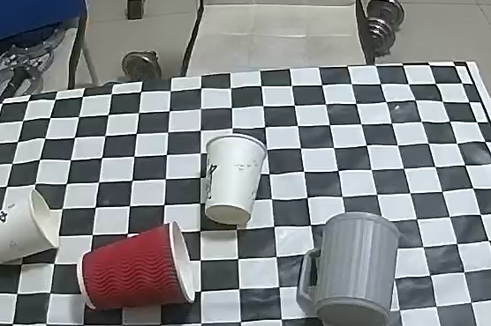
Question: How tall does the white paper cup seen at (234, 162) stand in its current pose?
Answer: 67 millimetres

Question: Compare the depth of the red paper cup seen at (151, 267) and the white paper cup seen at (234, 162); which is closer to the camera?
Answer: the red paper cup

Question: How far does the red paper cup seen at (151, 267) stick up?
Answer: 86 millimetres

